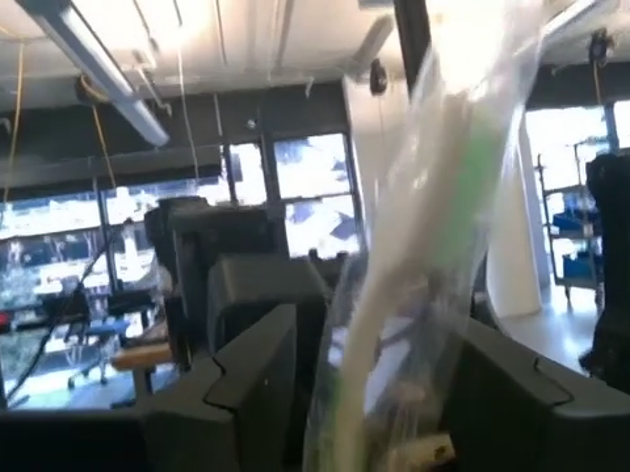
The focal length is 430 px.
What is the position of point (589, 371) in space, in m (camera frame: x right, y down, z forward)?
(0.432, 0.213, 0.648)

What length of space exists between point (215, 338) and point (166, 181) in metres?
4.408

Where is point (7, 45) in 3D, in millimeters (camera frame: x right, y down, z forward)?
(-2469, -1533, 3452)

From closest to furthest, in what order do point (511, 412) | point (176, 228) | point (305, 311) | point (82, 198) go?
1. point (511, 412)
2. point (305, 311)
3. point (176, 228)
4. point (82, 198)

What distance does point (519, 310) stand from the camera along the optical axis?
4.040 meters

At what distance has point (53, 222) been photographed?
413.4 cm

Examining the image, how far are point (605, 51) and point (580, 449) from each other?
5.750m

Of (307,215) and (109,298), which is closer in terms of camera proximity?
(109,298)

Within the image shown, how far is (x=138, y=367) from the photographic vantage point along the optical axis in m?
1.659

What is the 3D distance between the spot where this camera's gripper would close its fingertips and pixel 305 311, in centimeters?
6.2

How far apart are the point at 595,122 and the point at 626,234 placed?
4954 millimetres

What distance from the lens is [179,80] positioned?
4112mm

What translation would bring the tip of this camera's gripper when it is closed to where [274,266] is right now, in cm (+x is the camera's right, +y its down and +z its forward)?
(-3.0, -0.7, 7.1)

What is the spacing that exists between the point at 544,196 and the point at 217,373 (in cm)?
490.0

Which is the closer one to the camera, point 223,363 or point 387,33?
point 223,363

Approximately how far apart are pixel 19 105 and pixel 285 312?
5.157 metres

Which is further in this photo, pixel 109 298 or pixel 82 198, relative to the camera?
pixel 82 198

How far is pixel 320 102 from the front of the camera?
14.736 feet

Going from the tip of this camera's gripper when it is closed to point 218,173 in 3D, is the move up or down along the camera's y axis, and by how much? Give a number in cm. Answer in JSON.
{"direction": "up", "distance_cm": 65.1}

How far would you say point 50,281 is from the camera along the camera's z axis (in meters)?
4.084

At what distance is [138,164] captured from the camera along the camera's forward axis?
4.262 meters

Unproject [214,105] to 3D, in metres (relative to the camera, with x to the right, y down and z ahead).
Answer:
(-1.030, -1.342, 4.402)

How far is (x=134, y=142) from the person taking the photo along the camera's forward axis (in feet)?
13.991

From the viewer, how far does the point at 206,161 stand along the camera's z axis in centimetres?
433.9

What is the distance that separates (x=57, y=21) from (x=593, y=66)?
517.3 centimetres

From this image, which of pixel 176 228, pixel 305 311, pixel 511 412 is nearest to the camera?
pixel 511 412

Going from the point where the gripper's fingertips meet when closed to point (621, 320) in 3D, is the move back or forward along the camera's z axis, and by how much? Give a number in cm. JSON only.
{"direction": "forward", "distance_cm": 48.7}
